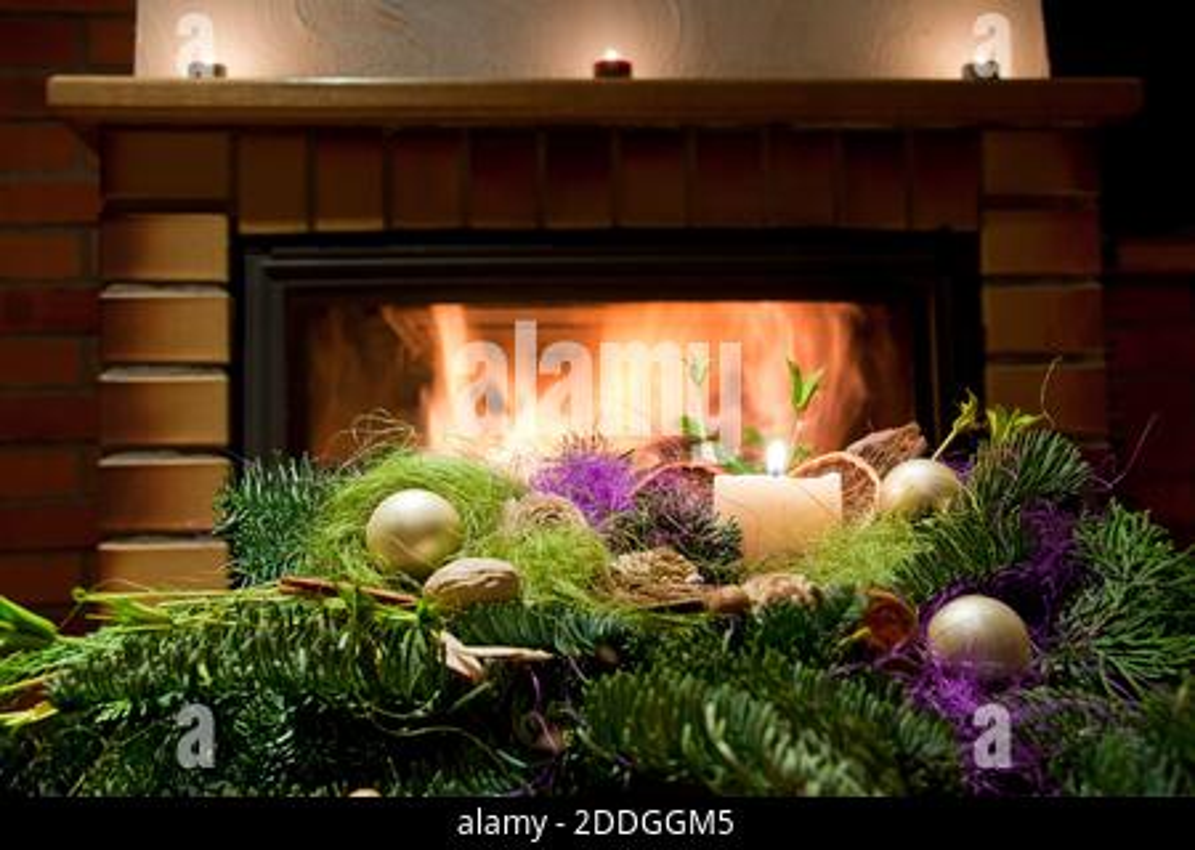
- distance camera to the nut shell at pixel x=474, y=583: 951 millimeters.
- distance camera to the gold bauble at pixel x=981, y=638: 930 millimeters.
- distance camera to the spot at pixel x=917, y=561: 998 millimeters.
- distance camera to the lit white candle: 1065 millimeters.
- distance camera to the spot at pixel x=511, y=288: 1597 millimeters.
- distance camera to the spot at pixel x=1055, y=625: 981 millimeters.
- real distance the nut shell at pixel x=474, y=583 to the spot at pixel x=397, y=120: 678 millimeters.
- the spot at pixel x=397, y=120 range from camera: 1562 millimeters.
